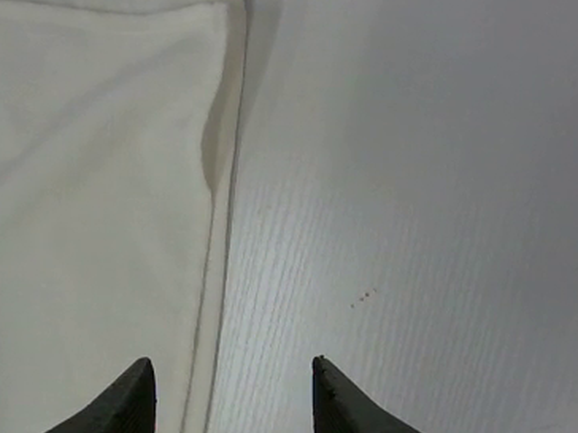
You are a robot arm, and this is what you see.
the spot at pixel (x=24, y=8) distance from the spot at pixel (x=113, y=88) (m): 0.07
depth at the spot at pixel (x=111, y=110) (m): 0.31
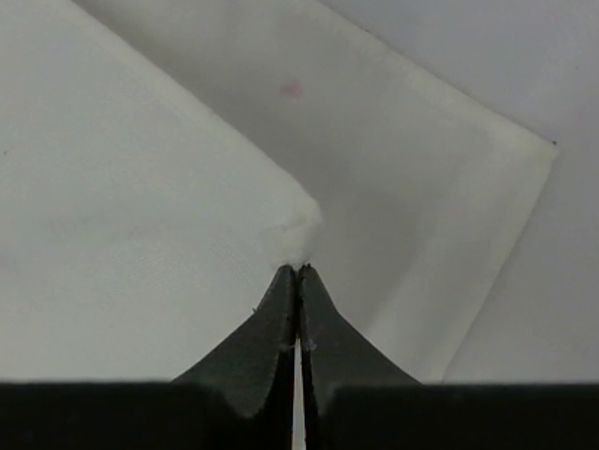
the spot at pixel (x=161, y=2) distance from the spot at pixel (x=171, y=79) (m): 0.03
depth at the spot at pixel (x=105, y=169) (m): 0.24
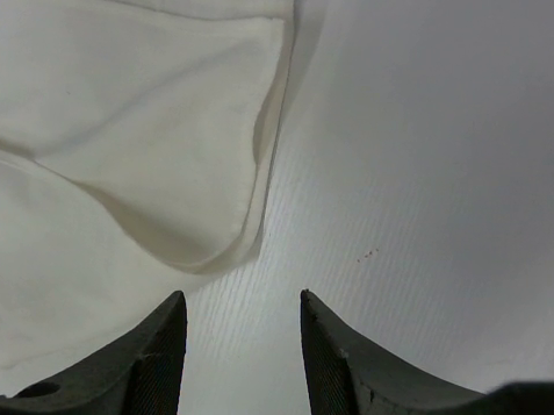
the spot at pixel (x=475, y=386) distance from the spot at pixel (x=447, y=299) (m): 0.05
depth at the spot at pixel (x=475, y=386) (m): 0.24
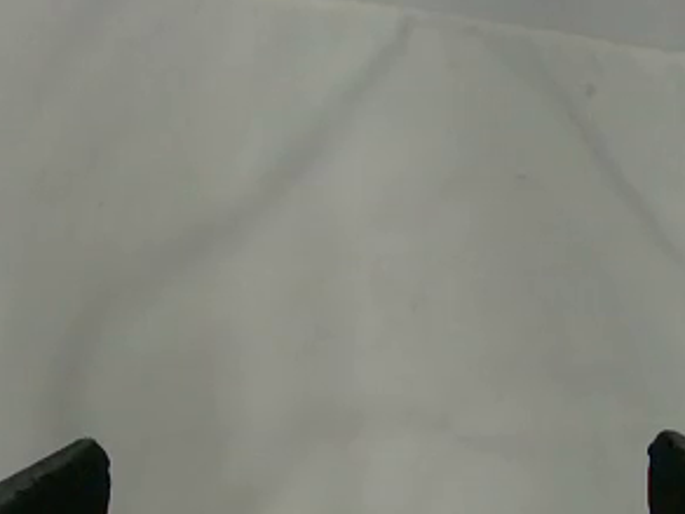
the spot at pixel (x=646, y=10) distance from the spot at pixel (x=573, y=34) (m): 0.07
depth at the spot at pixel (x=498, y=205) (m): 0.52
